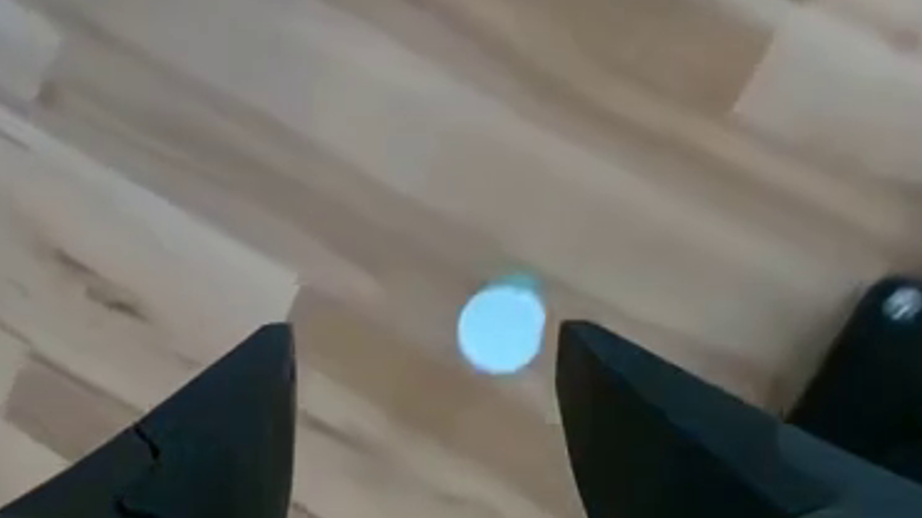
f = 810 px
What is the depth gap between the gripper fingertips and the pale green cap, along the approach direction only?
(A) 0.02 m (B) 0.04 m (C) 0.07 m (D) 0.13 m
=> D
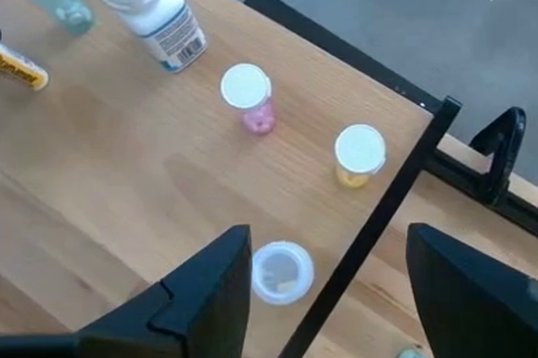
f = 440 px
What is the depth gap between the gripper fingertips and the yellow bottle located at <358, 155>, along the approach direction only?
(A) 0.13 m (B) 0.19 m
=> A
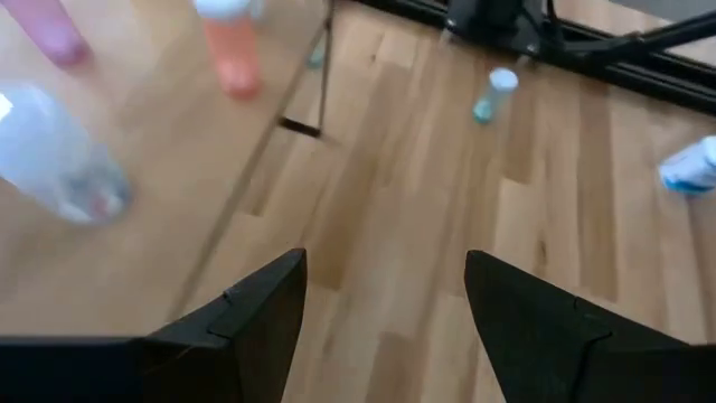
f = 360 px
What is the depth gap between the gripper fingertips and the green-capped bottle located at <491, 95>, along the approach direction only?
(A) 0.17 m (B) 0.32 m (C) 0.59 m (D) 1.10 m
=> B
